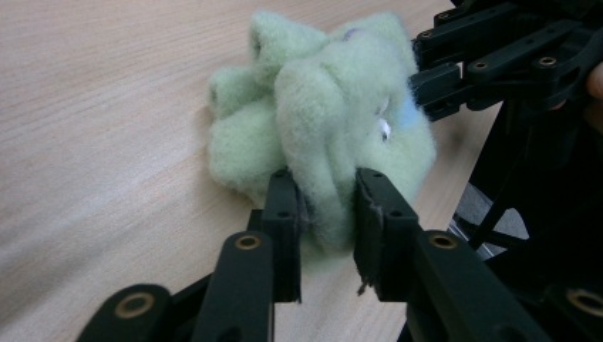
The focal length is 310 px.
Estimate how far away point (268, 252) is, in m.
0.062
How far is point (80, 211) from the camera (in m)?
0.090
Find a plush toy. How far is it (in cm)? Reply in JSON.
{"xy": [317, 114], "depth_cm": 8.0}
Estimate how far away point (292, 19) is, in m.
0.180
